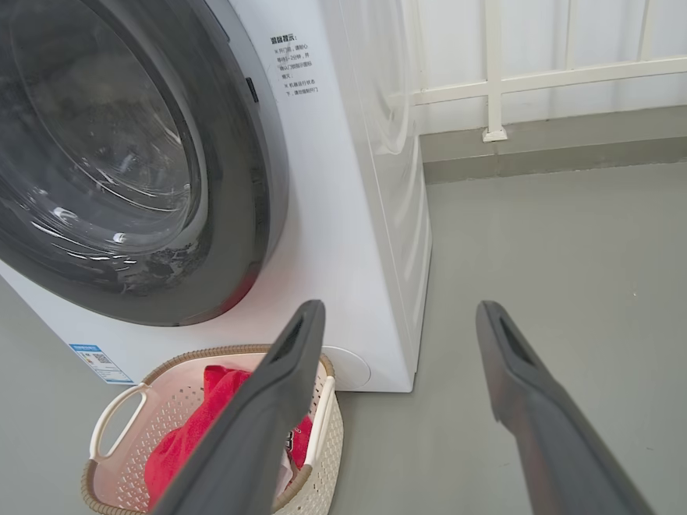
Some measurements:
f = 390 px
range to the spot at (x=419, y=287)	674 mm
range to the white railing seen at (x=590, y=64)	1070 mm
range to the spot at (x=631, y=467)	415 mm
